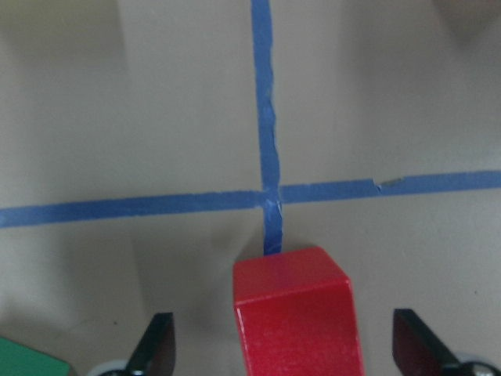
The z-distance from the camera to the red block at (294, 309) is 16 centimeters.
